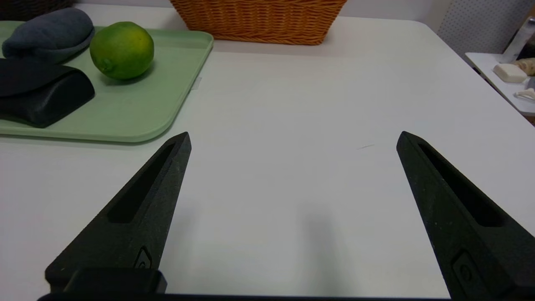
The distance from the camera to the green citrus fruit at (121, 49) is 30 cm.
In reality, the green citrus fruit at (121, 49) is 7 cm wide.
